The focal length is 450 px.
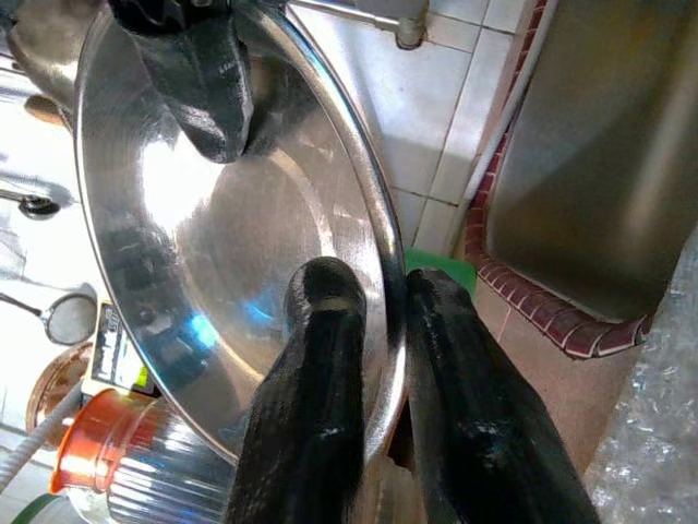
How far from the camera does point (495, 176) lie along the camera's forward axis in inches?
16.46

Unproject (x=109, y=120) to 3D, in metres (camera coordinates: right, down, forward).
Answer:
(-0.098, -0.057, 0.176)

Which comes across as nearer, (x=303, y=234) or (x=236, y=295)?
(x=303, y=234)

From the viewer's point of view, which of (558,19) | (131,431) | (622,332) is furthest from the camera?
(558,19)

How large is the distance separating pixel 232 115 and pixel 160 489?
0.970ft

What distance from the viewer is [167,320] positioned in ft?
0.674

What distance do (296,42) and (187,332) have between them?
154 millimetres

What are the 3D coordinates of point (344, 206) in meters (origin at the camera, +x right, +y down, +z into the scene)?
(-0.003, -0.017, 0.132)

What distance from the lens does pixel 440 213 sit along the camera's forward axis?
529 mm

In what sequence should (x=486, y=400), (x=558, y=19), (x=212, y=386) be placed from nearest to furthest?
(x=486, y=400) → (x=212, y=386) → (x=558, y=19)

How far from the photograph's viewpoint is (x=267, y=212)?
16.5 cm

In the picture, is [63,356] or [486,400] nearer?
[486,400]

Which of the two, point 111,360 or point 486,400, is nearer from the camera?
point 486,400

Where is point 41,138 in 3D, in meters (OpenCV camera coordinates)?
(-0.413, -0.165, 0.579)

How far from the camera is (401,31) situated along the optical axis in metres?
0.471

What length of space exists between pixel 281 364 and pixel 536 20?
0.452 m

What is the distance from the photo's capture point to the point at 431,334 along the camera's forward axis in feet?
0.251

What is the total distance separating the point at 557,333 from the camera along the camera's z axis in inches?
7.20

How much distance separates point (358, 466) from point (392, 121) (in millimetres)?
502

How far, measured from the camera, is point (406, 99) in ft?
1.691

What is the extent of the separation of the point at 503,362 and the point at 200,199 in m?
0.158

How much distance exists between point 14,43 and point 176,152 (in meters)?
0.369

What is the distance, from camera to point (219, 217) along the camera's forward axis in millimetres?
188
